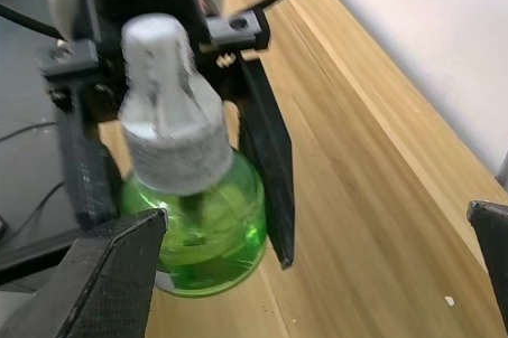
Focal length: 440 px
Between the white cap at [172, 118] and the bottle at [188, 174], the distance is 1.8 centimeters.
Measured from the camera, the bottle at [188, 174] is 11.6 centimeters away.
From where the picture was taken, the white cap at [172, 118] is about 10.4 centimeters away.
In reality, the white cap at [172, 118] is 2.5 centimeters wide.
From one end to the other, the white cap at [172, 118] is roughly 4.7 centimeters.
